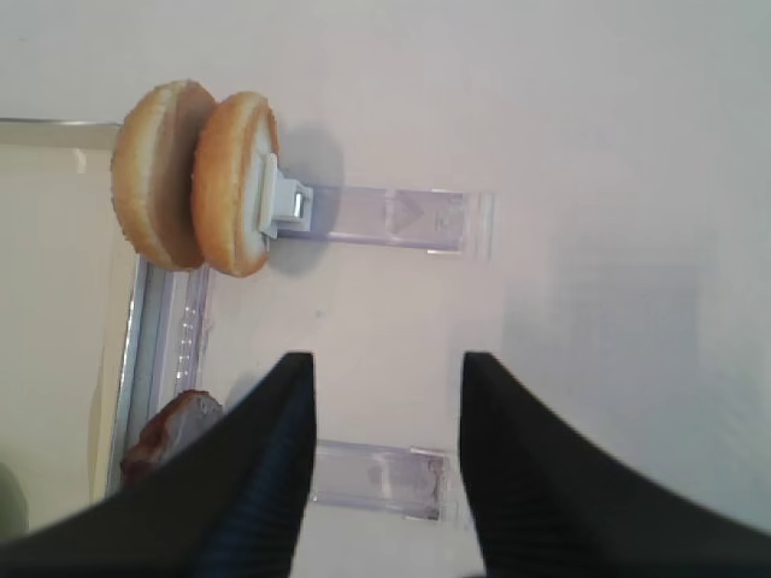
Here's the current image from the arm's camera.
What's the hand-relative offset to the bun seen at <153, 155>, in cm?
10.0 cm to the left, 2.0 cm up and 15.2 cm forward to reach the bun seen at <153, 155>.
